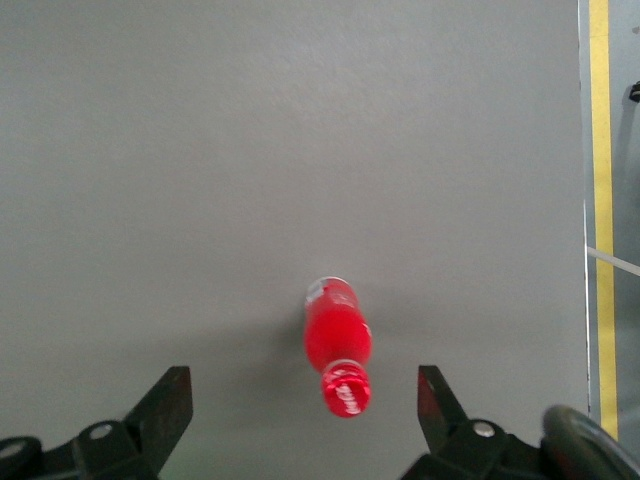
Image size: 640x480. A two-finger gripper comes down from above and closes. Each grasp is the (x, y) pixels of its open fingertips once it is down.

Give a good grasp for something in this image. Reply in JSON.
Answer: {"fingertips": [[303, 371], [376, 371]]}

